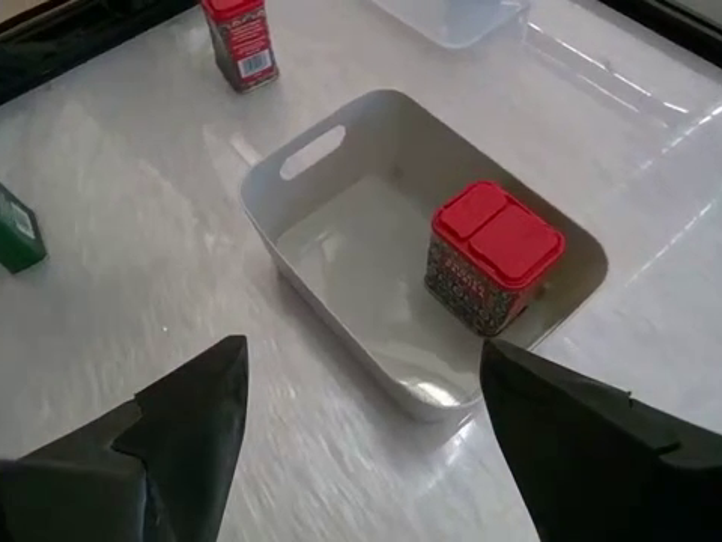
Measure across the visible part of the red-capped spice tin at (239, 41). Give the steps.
Real size ≈ 4.8 cm
Endpoints: (215, 47), (268, 36)
Size in the image = √((268 − 215)² + (47 − 36)²) = 54 px
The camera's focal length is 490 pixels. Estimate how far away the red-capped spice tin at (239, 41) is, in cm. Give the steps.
Distance = focal length × real size ÷ size in the image = 490 × 4.8 ÷ 54 = 43.6 cm
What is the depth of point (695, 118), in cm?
40.7
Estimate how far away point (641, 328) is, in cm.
32.8
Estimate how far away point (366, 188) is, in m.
0.400
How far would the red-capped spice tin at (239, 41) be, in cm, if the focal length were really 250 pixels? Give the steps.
Distance = focal length × real size ÷ size in the image = 250 × 4.8 ÷ 54 = 22.2 cm
